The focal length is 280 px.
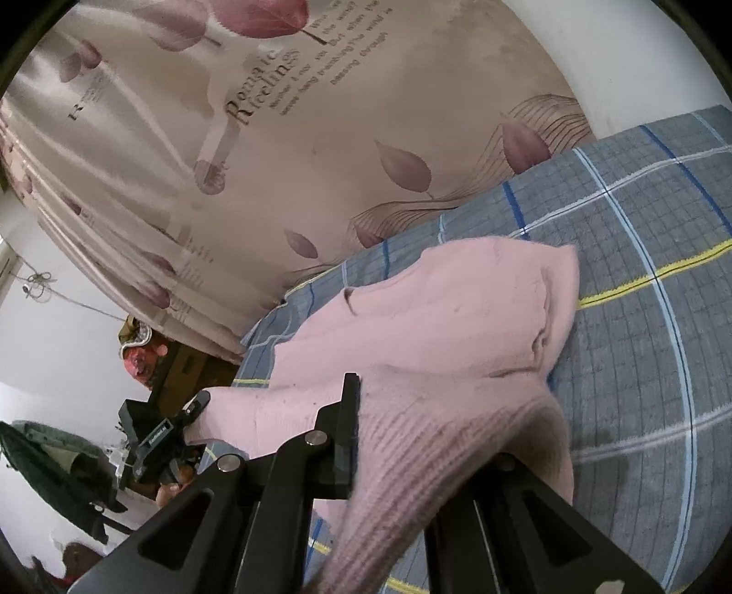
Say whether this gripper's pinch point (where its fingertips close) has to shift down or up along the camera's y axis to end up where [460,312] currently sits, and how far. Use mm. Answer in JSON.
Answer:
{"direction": "up", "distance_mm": 34}

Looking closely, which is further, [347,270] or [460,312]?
[347,270]

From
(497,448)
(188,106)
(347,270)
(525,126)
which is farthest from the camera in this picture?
(347,270)

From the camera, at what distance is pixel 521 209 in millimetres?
261

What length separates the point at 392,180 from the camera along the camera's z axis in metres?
0.34

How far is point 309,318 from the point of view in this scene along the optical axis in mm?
515

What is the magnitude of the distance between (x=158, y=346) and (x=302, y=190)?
120.1 cm

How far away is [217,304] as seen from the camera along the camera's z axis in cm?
81.0

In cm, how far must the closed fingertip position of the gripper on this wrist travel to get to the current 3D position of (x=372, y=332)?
20.7

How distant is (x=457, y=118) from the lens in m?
0.25

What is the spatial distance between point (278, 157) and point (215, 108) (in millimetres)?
128

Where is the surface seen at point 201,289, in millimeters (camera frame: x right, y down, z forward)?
(-492, -60, 741)

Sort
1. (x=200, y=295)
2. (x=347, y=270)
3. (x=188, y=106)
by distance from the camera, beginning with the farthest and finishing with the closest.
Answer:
1. (x=200, y=295)
2. (x=347, y=270)
3. (x=188, y=106)

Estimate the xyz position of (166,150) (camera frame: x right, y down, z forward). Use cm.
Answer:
(-36.7, -29.4, 36.0)

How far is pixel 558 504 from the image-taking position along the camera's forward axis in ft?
0.15

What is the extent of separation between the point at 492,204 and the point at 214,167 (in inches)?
17.52

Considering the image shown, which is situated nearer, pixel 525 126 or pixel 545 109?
pixel 545 109

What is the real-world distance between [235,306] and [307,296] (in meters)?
0.35

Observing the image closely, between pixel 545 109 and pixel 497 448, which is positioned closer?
pixel 497 448

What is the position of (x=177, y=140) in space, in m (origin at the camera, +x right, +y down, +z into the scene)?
(-0.329, -0.296, 0.344)

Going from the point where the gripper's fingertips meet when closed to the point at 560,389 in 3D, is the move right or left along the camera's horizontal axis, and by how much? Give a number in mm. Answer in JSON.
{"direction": "right", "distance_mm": 133}

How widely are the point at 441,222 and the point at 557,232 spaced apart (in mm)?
177

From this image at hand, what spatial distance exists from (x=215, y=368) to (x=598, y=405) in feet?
4.56

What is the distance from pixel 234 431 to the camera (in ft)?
0.88

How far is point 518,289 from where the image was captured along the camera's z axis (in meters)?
0.21

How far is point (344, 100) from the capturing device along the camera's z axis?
24.7cm

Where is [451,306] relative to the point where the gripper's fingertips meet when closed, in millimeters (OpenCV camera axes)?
(81, -39, 131)
